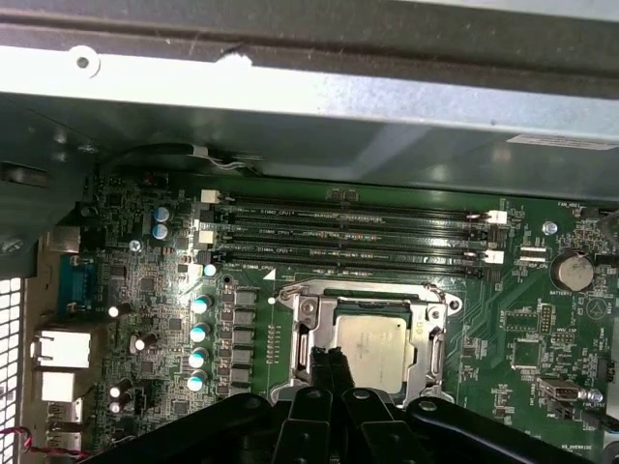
> depth of the point at (x=97, y=220)
Roughly 20.8 cm
> How much distance lies between the point at (x=54, y=325) and the point at (x=97, y=220), point to point?
Roughly 5.7 cm
> Where along the depth axis is the point at (x=600, y=293), counting from the camera?
Roughly 22.1 cm
> how far away is the cpu located at (x=372, y=350) from the camera in this shot
Roughly 20.7 cm
> What's the camera depth reading for the point at (x=591, y=432)?
Roughly 22.3 cm
> How far off is the point at (x=54, y=325) from whoever took this picture?
Roughly 18.6 cm
> Which of these is closer to the viewer: the point at (x=16, y=95) or the point at (x=282, y=271)?
The point at (x=16, y=95)
> Please tell me the depth of the point at (x=413, y=224) as seen from the camera.
Roughly 21.3 cm
